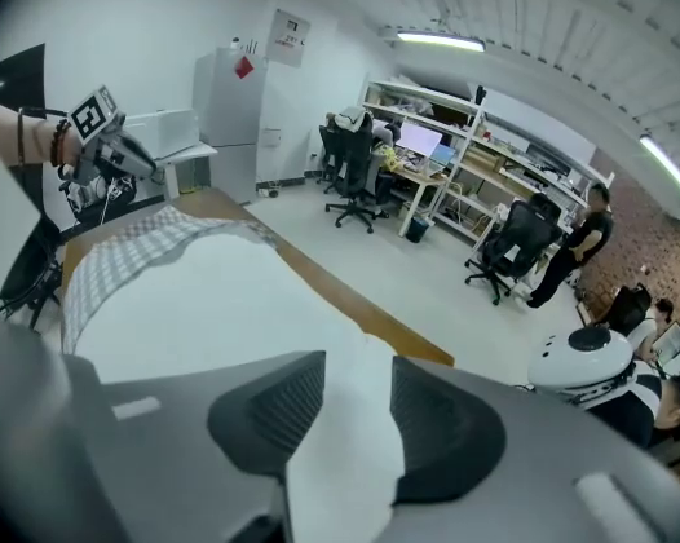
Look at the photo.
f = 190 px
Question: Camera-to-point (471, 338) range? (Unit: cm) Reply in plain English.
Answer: The distance from the camera to point (471, 338) comes out to 136 cm.

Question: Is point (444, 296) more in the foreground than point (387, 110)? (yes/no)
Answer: yes

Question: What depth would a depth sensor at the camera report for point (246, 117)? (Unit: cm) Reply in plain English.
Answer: From the viewpoint of this photo, point (246, 117) is 144 cm away.

